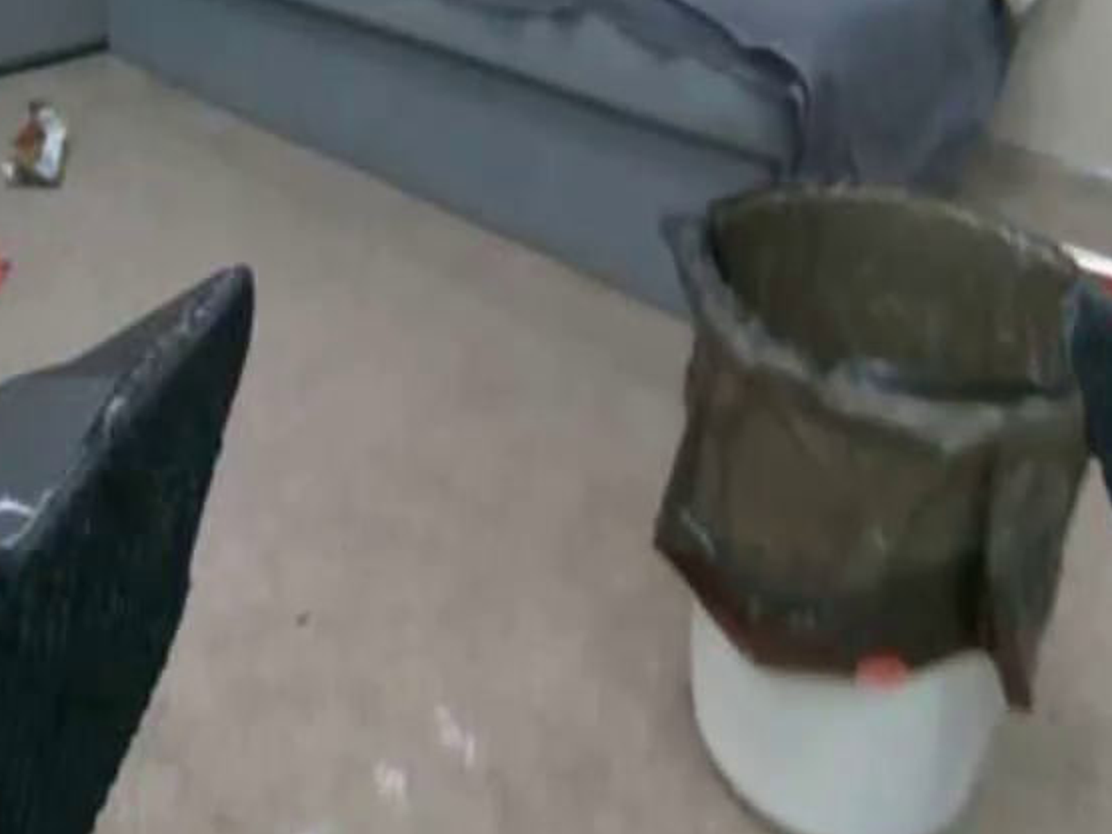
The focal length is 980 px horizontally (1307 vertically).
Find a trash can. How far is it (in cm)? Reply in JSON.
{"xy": [883, 447], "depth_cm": 46.5}
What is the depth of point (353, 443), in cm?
90.5
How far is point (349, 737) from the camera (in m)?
0.647
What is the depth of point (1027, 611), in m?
0.513
